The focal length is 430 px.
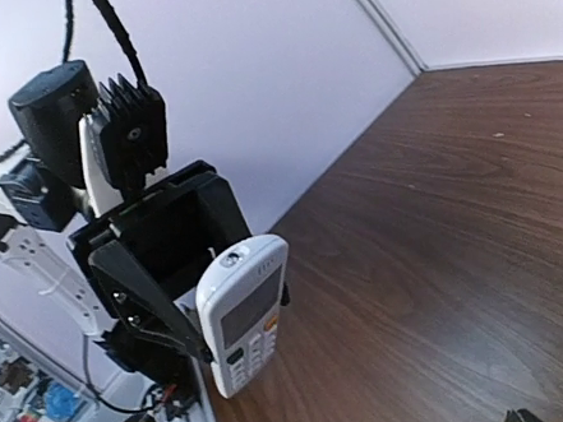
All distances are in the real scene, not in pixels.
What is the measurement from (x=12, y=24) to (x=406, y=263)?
0.785m

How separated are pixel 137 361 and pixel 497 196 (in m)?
0.541

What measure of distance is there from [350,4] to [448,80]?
28.3cm

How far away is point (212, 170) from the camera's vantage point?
0.265 metres

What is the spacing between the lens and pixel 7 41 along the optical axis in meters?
0.656

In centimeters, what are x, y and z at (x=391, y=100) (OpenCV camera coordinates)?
(24.0, -24.7, 91.6)

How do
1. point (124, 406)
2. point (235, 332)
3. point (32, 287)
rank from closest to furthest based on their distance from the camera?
point (235, 332), point (124, 406), point (32, 287)

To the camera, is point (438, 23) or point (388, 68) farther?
point (388, 68)

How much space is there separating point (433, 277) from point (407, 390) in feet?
0.423

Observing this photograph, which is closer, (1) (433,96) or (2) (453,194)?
(2) (453,194)

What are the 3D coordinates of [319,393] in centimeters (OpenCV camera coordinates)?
(3.7, 19.1, 42.6)

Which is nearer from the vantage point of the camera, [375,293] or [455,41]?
[375,293]

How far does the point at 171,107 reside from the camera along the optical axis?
780 mm

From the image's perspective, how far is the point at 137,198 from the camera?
9.64 inches

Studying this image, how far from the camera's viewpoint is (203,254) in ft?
0.891

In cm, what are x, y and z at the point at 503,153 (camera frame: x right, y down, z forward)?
(27.2, -7.2, 48.2)

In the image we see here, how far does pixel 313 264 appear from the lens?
0.622 metres

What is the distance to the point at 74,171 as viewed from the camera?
0.275 m

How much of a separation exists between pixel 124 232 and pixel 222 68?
0.638 m

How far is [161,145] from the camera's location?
21.8cm

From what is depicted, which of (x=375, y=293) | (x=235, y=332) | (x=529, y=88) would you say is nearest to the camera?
(x=235, y=332)

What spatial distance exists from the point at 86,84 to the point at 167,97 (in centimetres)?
54.7

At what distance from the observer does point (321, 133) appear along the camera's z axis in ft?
2.877
